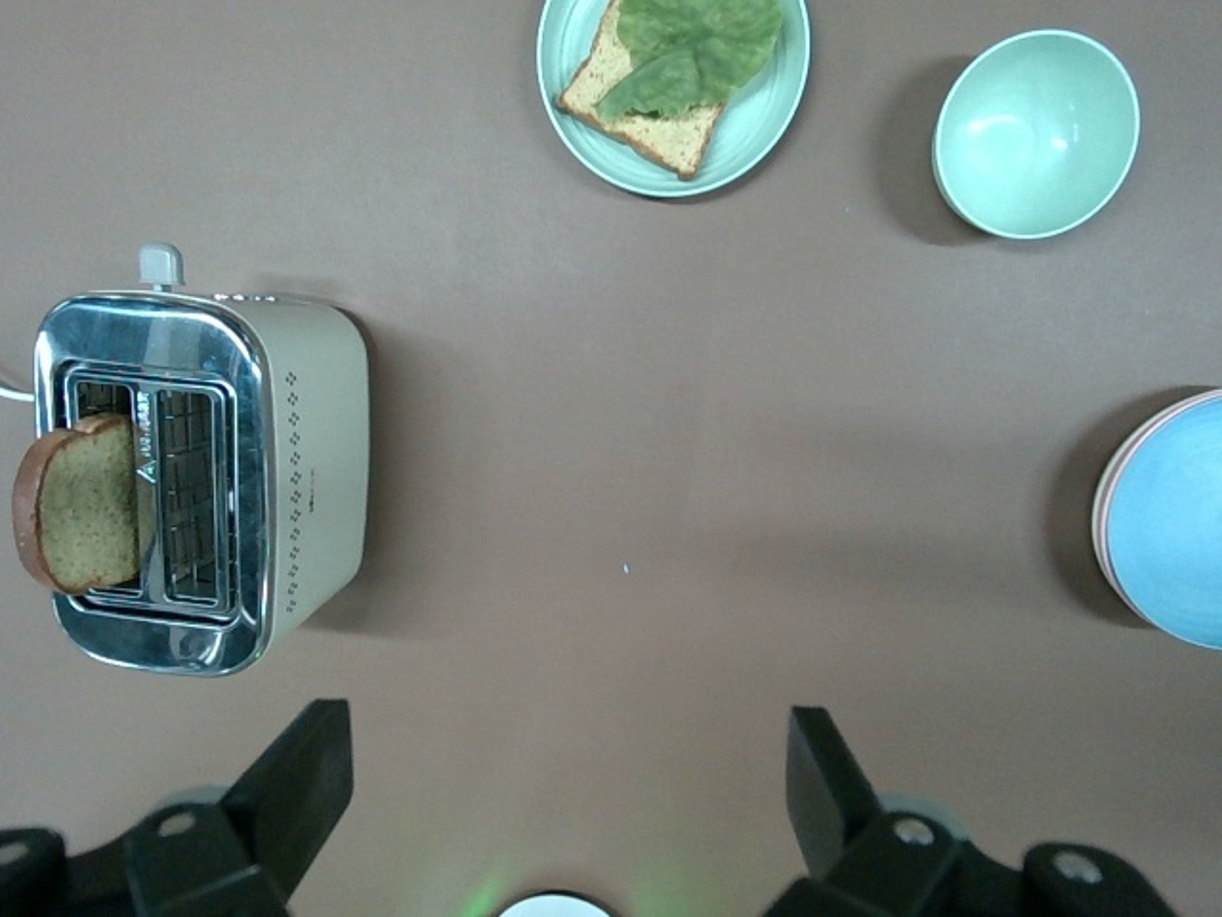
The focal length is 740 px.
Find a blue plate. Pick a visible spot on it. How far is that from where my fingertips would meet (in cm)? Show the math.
Where the fingertips would meet: pixel (570, 746), depth ≈ 16.4 cm
Blue plate: pixel (1182, 526), depth ≈ 58.0 cm
Forward = object depth - fingertip depth = 58.0 - 16.4 = 41.6 cm
Right of the fingertips ≈ 45.8 cm
Down from the fingertips ≈ -1.5 cm
Total distance = √(forward² + right² + down²) = √(41.6² + 45.8² + (-1.5)²) = 61.9 cm
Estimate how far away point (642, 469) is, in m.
0.622
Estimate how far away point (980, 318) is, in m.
0.581
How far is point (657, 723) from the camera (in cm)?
66.5
